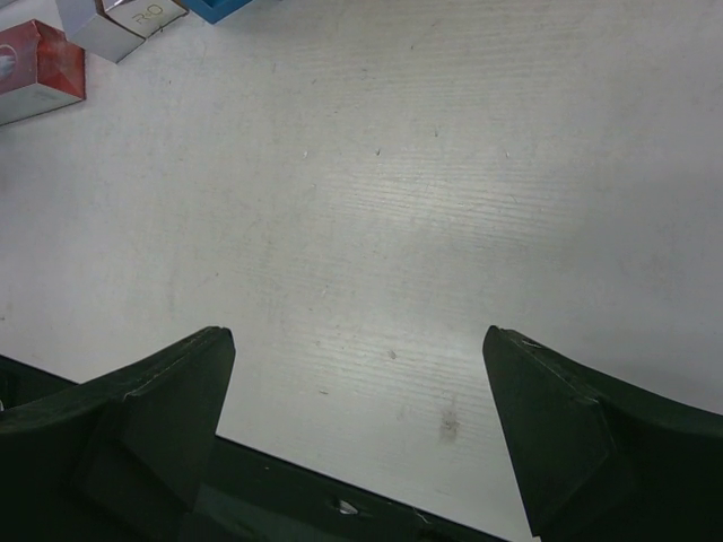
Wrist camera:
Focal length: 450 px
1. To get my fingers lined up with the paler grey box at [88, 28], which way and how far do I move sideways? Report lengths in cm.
20.3 cm left
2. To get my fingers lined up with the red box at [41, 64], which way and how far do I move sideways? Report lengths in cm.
25.7 cm left
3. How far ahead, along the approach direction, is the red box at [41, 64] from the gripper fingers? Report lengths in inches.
10.9 in
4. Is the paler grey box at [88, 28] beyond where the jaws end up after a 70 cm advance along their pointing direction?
no
